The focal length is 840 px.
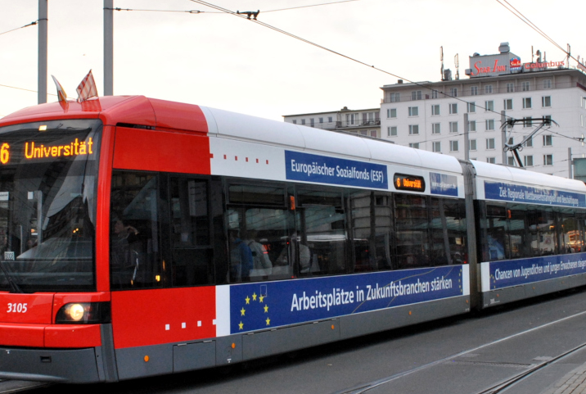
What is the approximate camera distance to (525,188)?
67.5ft

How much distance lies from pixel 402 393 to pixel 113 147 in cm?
403

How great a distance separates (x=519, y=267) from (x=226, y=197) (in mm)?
11406

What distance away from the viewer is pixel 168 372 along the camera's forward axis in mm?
8953

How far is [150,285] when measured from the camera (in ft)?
28.7

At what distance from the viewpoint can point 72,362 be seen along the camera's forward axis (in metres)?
8.12

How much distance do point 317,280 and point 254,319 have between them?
5.38 feet

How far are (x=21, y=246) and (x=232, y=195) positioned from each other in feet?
8.52

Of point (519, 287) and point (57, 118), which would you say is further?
point (519, 287)

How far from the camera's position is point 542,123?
31.1m

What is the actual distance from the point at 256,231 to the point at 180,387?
2.15 metres

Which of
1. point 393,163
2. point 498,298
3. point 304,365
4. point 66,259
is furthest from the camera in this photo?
point 498,298

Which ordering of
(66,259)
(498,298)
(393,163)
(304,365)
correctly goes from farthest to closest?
(498,298)
(393,163)
(304,365)
(66,259)

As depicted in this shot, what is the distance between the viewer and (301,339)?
36.5 ft

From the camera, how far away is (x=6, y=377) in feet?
27.8

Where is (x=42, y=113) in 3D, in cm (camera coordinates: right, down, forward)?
(-274, -91, 908)

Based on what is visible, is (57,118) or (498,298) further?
(498,298)

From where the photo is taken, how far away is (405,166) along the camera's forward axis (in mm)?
14716

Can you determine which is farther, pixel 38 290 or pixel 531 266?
pixel 531 266

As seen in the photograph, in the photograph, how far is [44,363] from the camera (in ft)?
27.0

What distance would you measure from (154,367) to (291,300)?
2684 millimetres

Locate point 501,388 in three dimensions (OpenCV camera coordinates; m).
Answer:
(2.30, 2.12, 9.32)

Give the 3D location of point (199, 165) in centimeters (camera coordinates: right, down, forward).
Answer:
(-108, -37, 957)
